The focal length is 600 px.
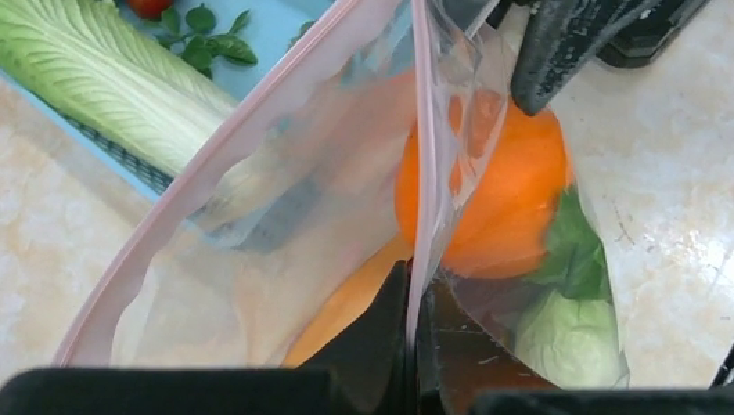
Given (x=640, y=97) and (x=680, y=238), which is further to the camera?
(x=640, y=97)

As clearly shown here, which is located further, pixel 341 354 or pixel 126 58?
pixel 126 58

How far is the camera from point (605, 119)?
41.4 centimetres

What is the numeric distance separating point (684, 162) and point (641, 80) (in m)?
0.067

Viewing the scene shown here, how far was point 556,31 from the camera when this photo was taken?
121 millimetres

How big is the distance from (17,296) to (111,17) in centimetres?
23.3

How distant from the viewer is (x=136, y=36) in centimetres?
40.6

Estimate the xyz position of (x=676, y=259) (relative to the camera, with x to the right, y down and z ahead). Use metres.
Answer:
(0.205, 0.035, 0.380)

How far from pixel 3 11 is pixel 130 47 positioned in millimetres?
79

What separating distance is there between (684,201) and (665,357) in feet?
0.345

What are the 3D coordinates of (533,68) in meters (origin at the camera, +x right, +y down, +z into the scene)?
(0.036, -0.030, 0.126)

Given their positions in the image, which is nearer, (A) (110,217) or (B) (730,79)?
(B) (730,79)

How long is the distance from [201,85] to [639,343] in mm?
333

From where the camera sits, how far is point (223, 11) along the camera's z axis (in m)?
0.505

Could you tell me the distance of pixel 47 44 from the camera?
1.278ft

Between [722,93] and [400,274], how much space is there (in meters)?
0.374

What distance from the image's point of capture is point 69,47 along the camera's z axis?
38.8 centimetres

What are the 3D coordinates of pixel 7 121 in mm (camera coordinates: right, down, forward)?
(-305, -74, 533)

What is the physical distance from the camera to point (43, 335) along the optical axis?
0.471 meters

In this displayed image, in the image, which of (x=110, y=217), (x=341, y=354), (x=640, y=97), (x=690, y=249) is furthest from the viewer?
(x=110, y=217)

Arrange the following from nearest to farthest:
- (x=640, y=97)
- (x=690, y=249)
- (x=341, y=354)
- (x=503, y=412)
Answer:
(x=503, y=412)
(x=341, y=354)
(x=690, y=249)
(x=640, y=97)

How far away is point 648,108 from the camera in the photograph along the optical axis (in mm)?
409

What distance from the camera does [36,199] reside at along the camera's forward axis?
0.505 metres
